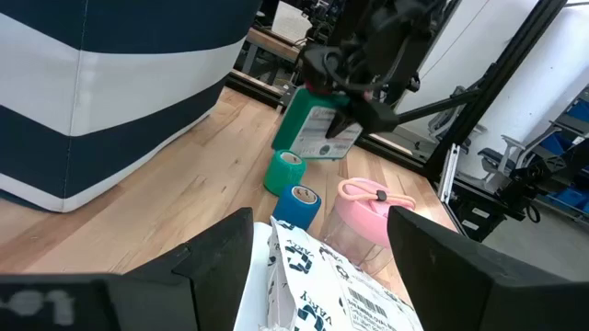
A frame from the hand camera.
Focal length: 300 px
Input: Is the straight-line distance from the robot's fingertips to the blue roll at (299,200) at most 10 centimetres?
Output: No
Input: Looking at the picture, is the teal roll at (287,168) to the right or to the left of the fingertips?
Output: Left
